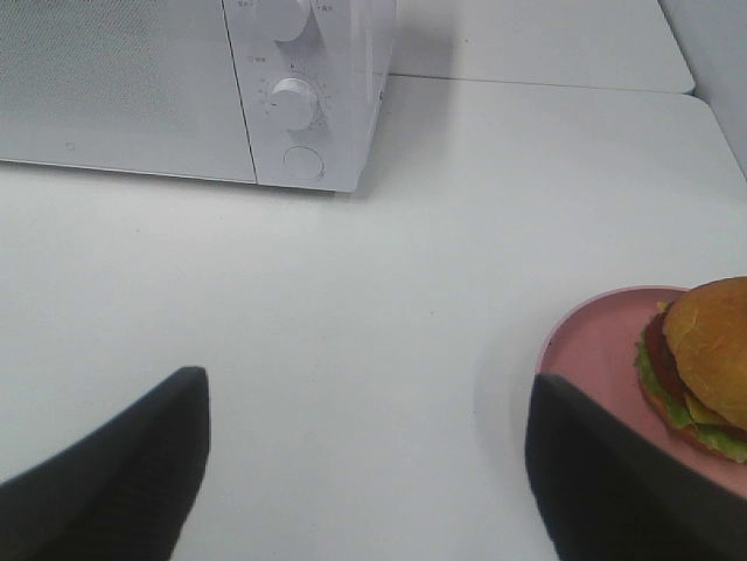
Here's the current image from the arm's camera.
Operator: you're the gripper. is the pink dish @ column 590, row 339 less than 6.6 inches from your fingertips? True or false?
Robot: False.
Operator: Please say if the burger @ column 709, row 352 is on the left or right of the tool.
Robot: Right.
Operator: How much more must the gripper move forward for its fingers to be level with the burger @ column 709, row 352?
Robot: Roughly 16 centimeters.
